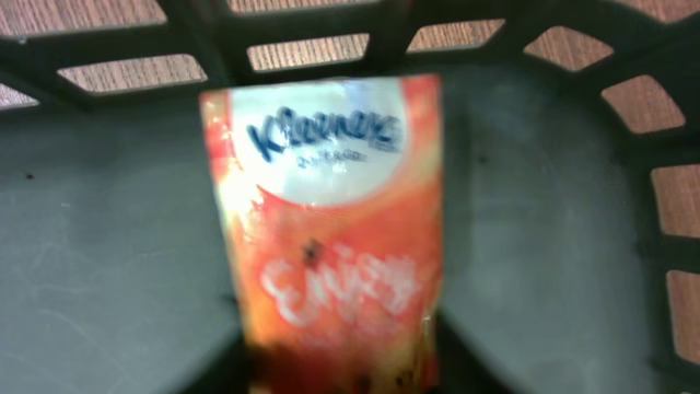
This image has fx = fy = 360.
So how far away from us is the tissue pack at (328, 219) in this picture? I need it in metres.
0.068
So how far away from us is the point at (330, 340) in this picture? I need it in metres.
0.069
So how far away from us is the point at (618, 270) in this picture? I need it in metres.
0.121
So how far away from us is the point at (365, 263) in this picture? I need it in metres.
0.069
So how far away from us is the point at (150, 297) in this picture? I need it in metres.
0.103
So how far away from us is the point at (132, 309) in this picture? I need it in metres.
0.102
